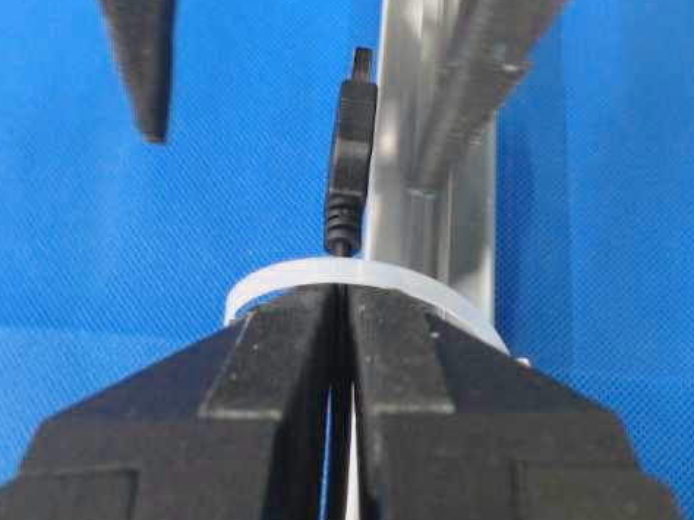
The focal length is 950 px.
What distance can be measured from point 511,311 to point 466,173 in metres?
0.038

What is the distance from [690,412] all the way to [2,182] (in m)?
0.187

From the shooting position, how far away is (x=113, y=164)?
0.261 metres

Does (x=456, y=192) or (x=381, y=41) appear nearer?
(x=456, y=192)

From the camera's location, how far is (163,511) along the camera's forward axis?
68 mm

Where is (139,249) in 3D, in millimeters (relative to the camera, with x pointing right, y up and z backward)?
(-54, 3, -249)

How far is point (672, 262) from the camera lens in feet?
0.802

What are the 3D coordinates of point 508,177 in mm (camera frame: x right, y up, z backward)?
(44, 22, -257)

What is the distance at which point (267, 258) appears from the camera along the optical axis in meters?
0.247

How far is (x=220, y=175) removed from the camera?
26.0 cm

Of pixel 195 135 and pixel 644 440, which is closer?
pixel 644 440

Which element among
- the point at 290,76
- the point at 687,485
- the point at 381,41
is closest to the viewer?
the point at 687,485

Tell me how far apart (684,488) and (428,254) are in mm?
79

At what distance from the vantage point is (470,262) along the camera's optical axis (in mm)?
216

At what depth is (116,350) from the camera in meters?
0.235

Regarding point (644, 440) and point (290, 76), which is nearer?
point (644, 440)

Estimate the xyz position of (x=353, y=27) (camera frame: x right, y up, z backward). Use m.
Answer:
(0.002, 0.069, -0.284)

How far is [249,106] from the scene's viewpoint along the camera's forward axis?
0.887ft

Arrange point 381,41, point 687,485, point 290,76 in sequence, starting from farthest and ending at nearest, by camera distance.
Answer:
1. point 290,76
2. point 381,41
3. point 687,485

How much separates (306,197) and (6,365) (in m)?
0.087

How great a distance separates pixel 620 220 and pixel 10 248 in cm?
16.0

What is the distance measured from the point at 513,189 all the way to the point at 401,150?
0.132ft

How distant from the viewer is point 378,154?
0.231 metres
